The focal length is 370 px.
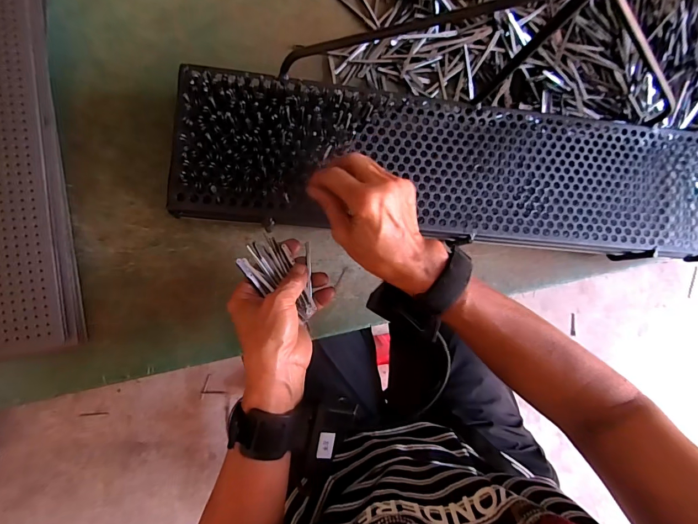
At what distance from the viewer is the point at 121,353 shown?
0.38m

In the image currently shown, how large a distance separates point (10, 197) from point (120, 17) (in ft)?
0.77

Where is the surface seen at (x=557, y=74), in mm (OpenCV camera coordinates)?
(246, -221, 455)

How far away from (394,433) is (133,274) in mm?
341

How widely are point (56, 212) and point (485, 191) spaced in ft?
1.45

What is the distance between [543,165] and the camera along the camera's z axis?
1.361 feet

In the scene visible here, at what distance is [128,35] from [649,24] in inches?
23.39

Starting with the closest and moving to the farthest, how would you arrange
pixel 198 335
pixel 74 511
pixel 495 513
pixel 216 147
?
1. pixel 495 513
2. pixel 216 147
3. pixel 198 335
4. pixel 74 511

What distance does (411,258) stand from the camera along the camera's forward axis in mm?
313

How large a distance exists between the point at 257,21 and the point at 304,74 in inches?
3.25

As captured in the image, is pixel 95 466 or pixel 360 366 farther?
pixel 95 466

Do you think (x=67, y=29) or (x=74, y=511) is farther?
(x=74, y=511)

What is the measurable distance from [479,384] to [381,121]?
13.28 inches

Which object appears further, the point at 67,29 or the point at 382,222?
the point at 67,29

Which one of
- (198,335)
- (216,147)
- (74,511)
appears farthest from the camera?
(74,511)

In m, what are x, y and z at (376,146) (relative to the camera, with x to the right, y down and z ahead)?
(0.027, -0.118, 0.387)

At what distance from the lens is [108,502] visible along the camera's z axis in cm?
85.4

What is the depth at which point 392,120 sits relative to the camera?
39.2 centimetres

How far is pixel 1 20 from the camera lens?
35.8 centimetres

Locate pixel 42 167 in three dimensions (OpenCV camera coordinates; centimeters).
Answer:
(-30.2, -9.2, 35.8)

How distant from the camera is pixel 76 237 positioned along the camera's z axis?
1.274ft

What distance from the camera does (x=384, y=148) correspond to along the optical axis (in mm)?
388

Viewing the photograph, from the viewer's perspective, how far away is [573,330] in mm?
1080
